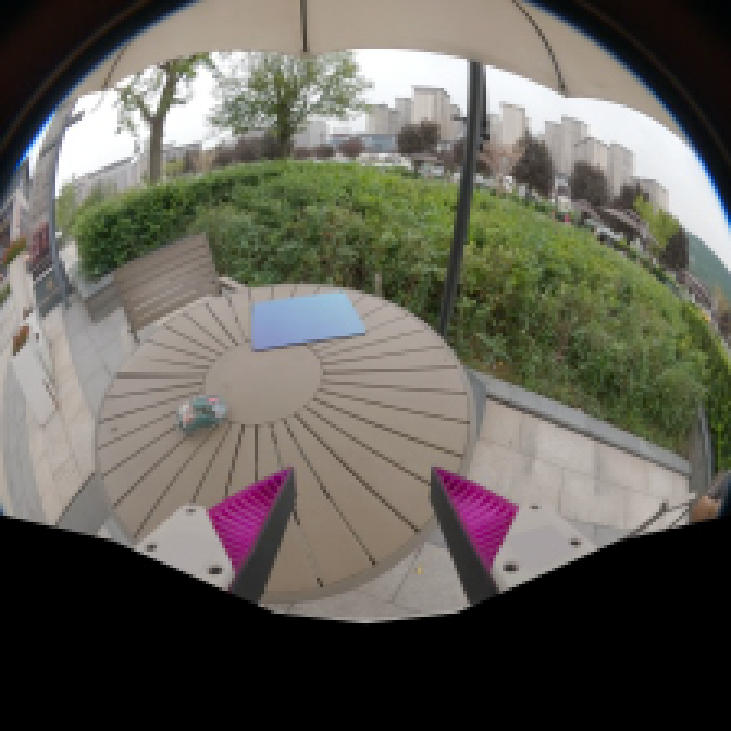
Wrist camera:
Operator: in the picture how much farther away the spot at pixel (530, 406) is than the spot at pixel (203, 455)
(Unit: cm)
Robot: 111.4
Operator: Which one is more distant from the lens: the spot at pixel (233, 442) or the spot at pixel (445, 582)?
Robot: spot at pixel (445, 582)
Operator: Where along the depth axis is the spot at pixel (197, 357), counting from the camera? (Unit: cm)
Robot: 55.3
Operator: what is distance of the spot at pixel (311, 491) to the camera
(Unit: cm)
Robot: 36.3
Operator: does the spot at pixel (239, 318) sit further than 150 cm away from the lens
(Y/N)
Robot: N
